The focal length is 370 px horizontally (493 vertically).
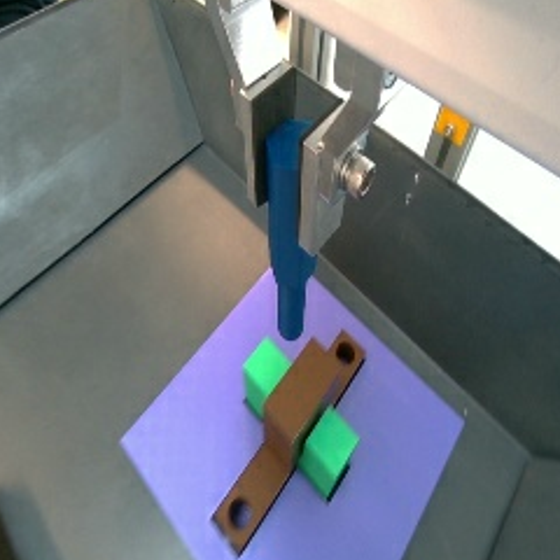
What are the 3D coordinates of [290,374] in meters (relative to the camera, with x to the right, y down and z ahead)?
(0.008, 0.054, 0.278)

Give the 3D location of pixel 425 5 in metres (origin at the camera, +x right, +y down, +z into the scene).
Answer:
(0.026, -0.037, 0.065)

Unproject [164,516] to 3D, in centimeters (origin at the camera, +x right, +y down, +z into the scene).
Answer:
(-11.4, 17.5, 35.4)

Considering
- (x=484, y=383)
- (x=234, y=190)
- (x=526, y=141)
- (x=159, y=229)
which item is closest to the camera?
(x=526, y=141)

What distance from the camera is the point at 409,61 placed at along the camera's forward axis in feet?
0.23

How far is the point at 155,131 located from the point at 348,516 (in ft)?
1.53

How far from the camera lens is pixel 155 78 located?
0.54 metres

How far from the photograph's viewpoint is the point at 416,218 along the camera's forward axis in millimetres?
394

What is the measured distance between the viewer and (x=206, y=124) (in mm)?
566

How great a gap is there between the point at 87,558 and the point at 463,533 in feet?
1.19

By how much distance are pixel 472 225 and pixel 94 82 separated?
49.8 centimetres

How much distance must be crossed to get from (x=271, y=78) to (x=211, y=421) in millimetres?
268

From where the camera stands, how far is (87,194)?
495mm

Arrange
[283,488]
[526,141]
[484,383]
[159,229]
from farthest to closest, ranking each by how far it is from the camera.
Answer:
[159,229] > [484,383] > [283,488] > [526,141]

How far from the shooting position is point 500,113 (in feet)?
0.21

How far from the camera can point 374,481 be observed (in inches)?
12.69

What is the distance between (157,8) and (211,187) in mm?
221

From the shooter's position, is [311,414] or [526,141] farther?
[311,414]

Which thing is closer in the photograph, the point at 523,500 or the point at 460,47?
the point at 460,47

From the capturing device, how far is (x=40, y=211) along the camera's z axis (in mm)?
466

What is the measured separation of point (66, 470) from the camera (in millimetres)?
368

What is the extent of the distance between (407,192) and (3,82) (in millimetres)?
499

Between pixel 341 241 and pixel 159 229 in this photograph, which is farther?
pixel 159 229
